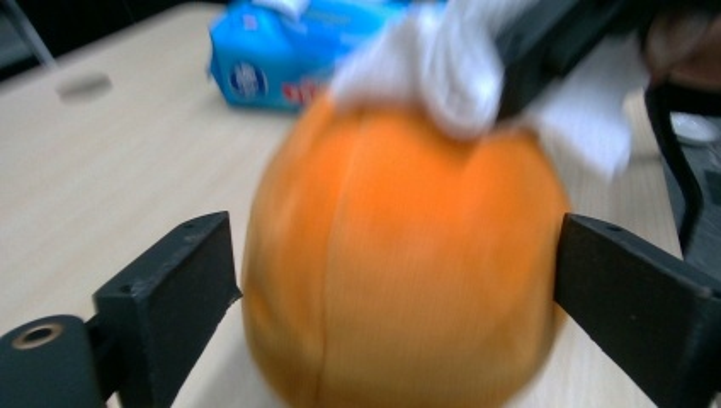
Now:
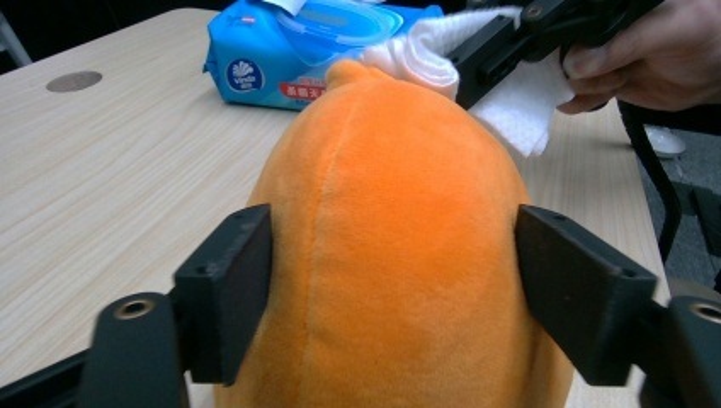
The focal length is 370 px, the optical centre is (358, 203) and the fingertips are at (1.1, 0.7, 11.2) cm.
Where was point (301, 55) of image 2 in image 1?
[304, 55]
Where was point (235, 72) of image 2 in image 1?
[238, 76]
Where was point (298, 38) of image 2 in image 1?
[301, 39]
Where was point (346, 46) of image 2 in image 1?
[351, 44]
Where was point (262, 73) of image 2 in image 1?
[265, 77]
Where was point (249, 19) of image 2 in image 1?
[251, 24]
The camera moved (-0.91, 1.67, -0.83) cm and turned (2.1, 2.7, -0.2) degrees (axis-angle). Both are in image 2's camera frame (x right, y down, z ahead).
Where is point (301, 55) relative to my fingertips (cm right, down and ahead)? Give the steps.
Match in image 1: (304, 55)
Lens distortion: small
With the camera's turn undone = (304, 55) rotated by (-2.1, -2.7, 0.2) degrees = (287, 69)
Shift in x = 287 - 301 = -14 px
Pixels from centre = 287 - 358 = -71 px
Depth = (focal length * move right - pixels from centre * move ahead) / shift = (370 * (-0.91) - (-71) * (-0.83)) / (-14) = (-336.7 - 58.93) / (-14) = -395.63 / (-14) = 28.3 cm
Right of the camera = (x - centre x) * depth / focal length = (301 - 358) * 28.3 / 370 = -4.4 cm
Down from the camera = (y - centre y) * depth / focal length = (55 - 203) * 28.3 / 370 = -11.3 cm
Offset = (right, down, depth) - fingertips = (-4.4, -11.3, 28.3) - (1.1, 0.7, 11.2) = (-5.5, -12.0, 17.1) cm
Between the fingers? no
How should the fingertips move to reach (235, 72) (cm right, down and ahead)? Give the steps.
Match in image 1: (238, 76)
Lens distortion: small
With the camera's turn undone = (238, 76) rotated by (-2.1, -2.7, 0.2) degrees = (220, 89)
Shift in y = 89 - 72 = 17 px
Pixels from centre = 89 - 203 = -114 px
Depth = (focal length * move down - pixels from centre * move ahead) / shift = (370 * 1.67 - (-114) * (-0.83)) / 17 = (617.9 - 94.62) / 17 = 523.28 / 17 = 30.8 cm
Right of the camera = (x - centre x) * depth / focal length = (235 - 358) * 30.8 / 370 = -10.2 cm
Down from the camera = (y - centre y) * depth / focal length = (72 - 203) * 30.8 / 370 = -10.9 cm
Offset = (right, down, depth) - fingertips = (-10.2, -10.9, 30.8) - (1.1, 0.7, 11.2) = (-11.3, -11.6, 19.6) cm
Between the fingers? no
